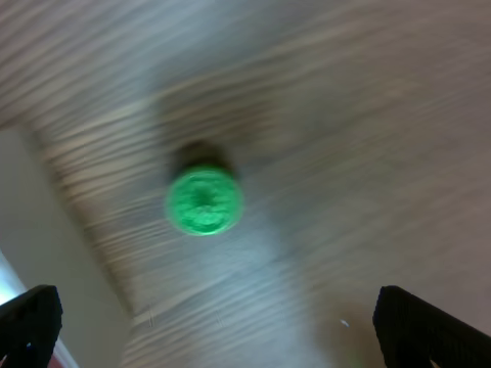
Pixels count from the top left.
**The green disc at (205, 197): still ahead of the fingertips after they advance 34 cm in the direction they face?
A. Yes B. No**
B.

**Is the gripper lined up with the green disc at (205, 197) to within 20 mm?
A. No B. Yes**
A.

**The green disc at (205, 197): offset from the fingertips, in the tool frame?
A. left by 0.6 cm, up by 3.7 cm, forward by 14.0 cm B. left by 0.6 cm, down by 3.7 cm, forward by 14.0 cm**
B.

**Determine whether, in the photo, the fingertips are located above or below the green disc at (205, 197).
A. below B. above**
A.

